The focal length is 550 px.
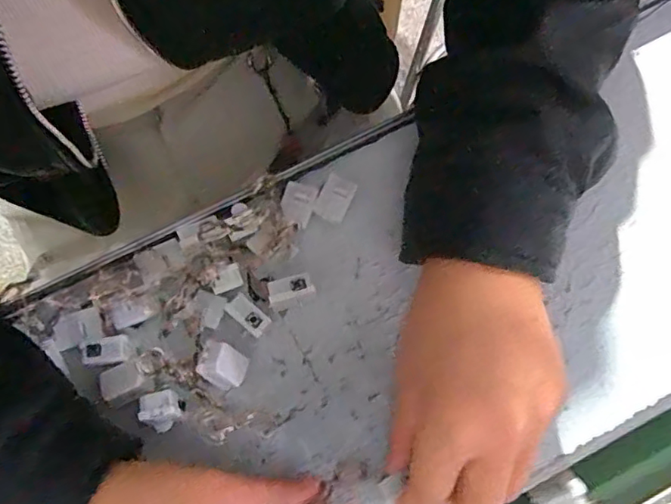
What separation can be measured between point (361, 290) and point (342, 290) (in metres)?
0.011

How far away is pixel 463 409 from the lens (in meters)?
0.221

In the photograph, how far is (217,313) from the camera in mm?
309

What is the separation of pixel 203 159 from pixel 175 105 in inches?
2.09

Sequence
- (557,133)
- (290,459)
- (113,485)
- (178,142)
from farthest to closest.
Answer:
(178,142), (290,459), (557,133), (113,485)

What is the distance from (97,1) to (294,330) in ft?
0.636

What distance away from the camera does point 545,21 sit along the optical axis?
10.29 inches

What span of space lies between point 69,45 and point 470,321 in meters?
0.231

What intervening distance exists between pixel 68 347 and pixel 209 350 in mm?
84

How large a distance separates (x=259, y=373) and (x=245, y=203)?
0.100 m

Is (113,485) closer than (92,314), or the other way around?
(113,485)

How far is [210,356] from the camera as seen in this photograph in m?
0.292

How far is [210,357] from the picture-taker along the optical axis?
0.956ft

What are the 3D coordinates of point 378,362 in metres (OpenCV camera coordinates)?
(0.025, 0.063, 0.314)

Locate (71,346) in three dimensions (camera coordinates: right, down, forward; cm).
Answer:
(-14.9, 5.4, 30.9)

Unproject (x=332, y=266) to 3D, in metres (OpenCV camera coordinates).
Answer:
(-0.002, 0.008, 0.326)

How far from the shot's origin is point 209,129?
1.365ft

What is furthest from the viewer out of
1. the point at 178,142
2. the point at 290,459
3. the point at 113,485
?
the point at 178,142

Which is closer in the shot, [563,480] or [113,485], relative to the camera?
[113,485]

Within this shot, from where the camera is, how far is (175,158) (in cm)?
41.3

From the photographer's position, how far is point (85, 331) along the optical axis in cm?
30.9

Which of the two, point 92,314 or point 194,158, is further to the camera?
point 194,158

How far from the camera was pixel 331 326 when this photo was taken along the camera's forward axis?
318 mm
